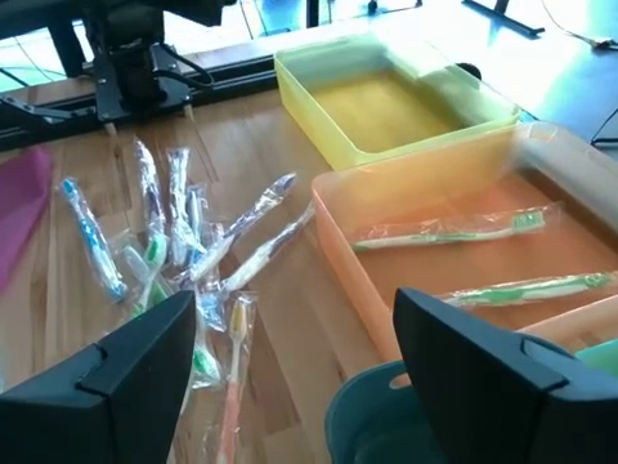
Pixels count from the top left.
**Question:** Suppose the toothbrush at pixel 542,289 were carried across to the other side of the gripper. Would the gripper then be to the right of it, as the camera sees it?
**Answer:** yes

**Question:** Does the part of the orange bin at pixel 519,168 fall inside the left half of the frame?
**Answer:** no

